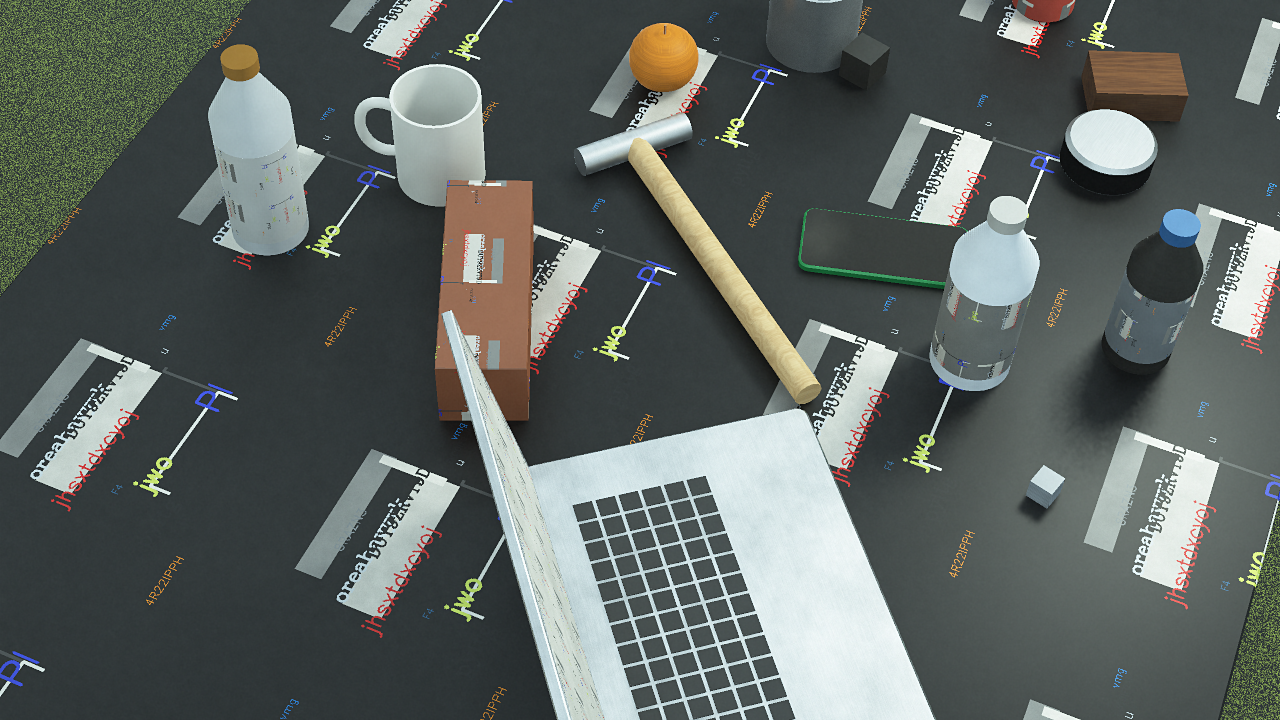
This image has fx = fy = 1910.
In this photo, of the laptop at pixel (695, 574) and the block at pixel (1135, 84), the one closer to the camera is the laptop.
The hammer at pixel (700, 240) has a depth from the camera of 1.68 metres.
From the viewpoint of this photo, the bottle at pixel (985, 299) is 1.53 metres away.
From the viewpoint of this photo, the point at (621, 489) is 1.53 metres away.
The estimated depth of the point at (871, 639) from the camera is 1.45 metres.
